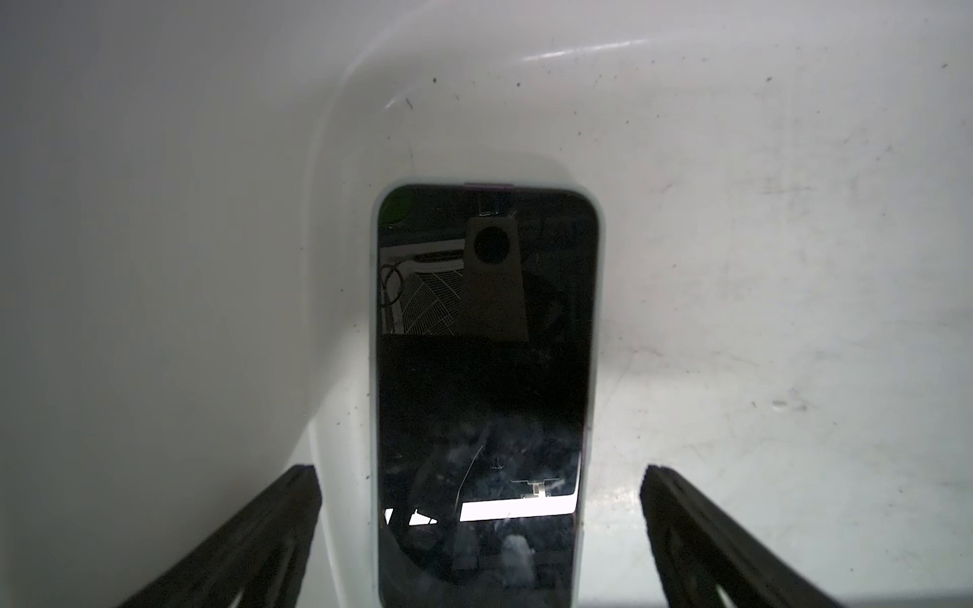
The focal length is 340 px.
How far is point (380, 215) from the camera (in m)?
0.11
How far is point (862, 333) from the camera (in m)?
0.11
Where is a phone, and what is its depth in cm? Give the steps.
Position in the image: (488, 252)
Edge pixels: (376, 394), (591, 399)
Size in pixels = √((591 − 376)² + (399 − 394)²) = 215 px
Real size ≈ 7.5 cm
Depth = focal length × real size ÷ size in pixels = 340 × 7.5 ÷ 215 = 11.9 cm
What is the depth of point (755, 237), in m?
0.11
